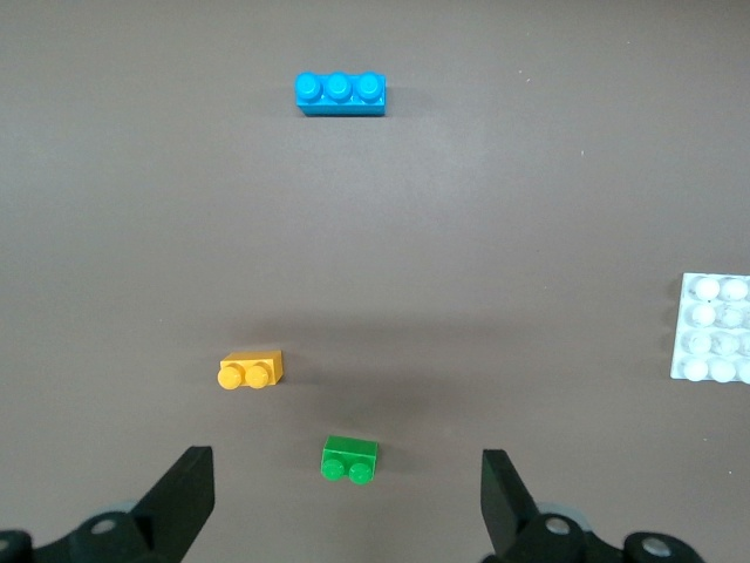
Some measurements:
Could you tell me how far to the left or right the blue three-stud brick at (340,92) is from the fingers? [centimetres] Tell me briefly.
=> Looks like 2.9 centimetres to the left.
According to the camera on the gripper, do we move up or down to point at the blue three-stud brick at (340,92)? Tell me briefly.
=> Direction: up.
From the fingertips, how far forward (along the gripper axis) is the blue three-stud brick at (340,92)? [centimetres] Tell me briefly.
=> 31.9 centimetres.
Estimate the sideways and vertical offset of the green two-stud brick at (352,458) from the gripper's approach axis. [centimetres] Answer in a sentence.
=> Aligning the claw with the green two-stud brick at (352,458) in gripper coordinates takes 2.1 centimetres to the left and 16.8 centimetres down.
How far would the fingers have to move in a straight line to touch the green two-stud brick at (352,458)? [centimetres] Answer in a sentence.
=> The green two-stud brick at (352,458) is 38.9 centimetres away.
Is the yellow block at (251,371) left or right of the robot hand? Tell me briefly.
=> Left!
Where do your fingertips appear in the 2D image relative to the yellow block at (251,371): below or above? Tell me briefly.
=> The fingertips appear below the yellow block at (251,371) in the 2D image.
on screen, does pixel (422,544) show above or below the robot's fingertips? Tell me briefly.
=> In the shot, pixel (422,544) is below the robot's fingertips.
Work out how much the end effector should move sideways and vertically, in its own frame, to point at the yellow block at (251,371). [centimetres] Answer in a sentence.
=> To line the gripper up with the yellow block at (251,371) in its own frame, it should move 13.1 centimetres to the left and 6.1 centimetres down.
